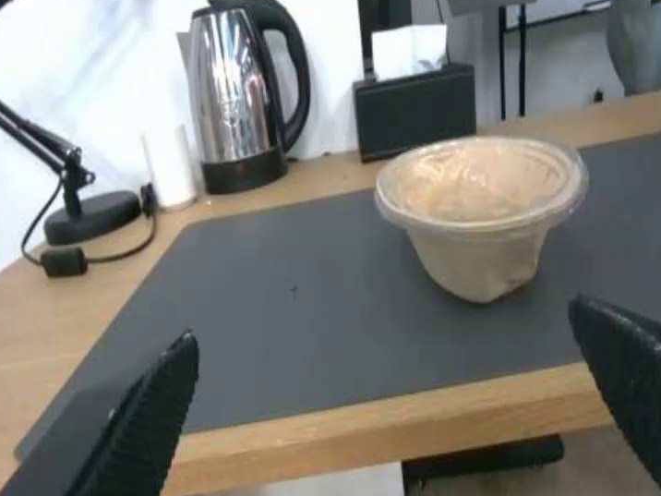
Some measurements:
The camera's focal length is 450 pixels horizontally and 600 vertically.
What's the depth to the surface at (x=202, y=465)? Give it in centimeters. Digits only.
23.0
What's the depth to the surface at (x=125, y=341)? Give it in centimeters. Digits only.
36.3
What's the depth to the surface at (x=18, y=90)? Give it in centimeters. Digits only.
84.5
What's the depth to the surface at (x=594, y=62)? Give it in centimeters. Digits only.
257.4
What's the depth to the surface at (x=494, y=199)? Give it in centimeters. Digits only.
39.4
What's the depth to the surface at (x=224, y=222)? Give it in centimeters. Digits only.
59.8
